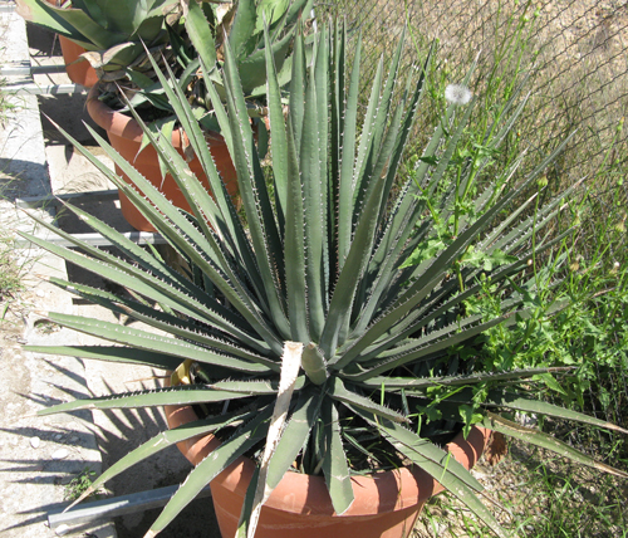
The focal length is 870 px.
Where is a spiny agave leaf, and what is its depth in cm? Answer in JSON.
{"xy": [317, 190], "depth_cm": 127.8}
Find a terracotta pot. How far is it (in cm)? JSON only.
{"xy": [150, 162], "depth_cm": 208.3}
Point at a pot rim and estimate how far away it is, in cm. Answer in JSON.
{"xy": [315, 487], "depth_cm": 130.1}
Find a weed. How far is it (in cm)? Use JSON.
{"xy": [81, 485], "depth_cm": 154.8}
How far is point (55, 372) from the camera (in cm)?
177.1
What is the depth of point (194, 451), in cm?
136.8
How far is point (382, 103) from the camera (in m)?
1.46
